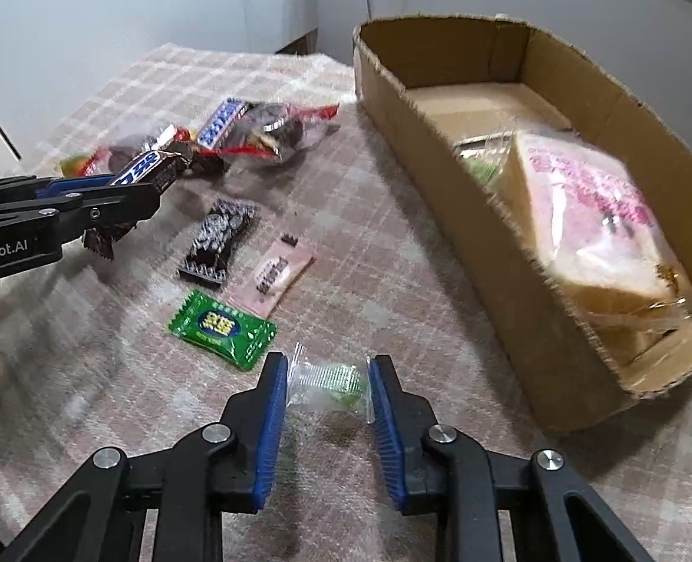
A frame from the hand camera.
Prompt: Which one is closer up, point 103,76 or point 59,499? Reply in plain English.
Response: Checking point 103,76 against point 59,499, the one with less depth is point 59,499.

Prompt: Assess if point 175,290 is at a larger distance from the camera than point 505,248.
Response: Yes

Prompt: Could you estimate how far point 446,326 is from the camera in mm? Reply in plain English.
Response: The distance from the camera to point 446,326 comes out to 160 mm.

Prompt: How much distance separates the camera from point 138,469 in mm? Reply in plain English.
Response: The depth of point 138,469 is 62 mm.

